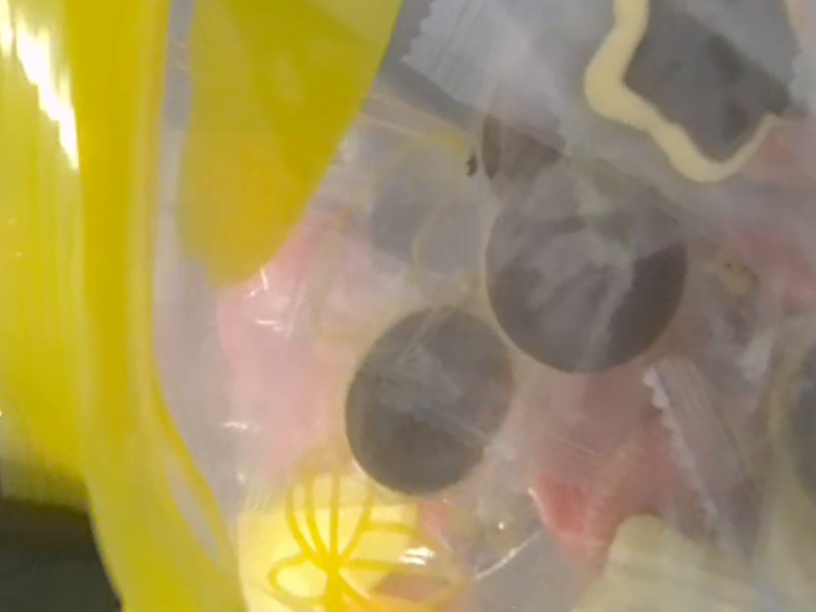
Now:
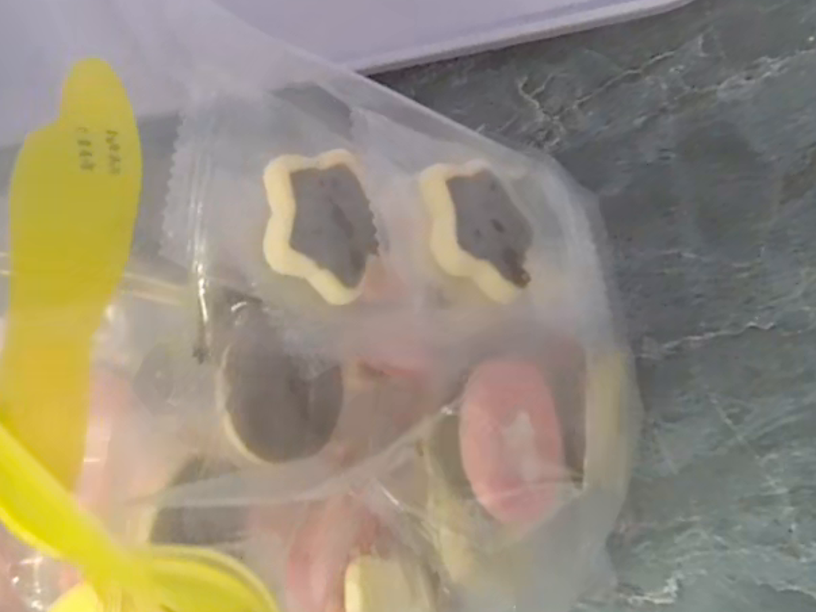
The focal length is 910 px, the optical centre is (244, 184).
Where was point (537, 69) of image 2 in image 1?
out of view
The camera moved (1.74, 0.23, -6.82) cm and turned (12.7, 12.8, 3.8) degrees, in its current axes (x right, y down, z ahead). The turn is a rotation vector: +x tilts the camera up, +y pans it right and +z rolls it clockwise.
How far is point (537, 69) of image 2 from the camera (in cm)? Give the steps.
In image 1: out of view, so can't triangulate
Depth ~ 27.0 cm
